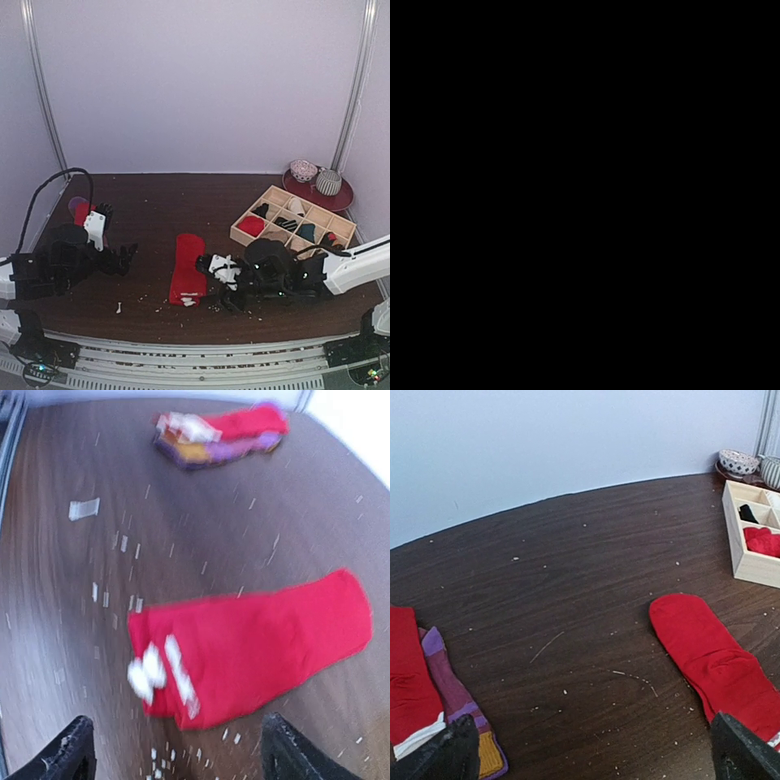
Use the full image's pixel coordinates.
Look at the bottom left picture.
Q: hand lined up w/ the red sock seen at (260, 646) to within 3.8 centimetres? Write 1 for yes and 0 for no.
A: 0
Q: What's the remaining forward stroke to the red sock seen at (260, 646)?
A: Depth-wise, along the approach, the red sock seen at (260, 646) lies in front of the fingers by 10.7 centimetres.
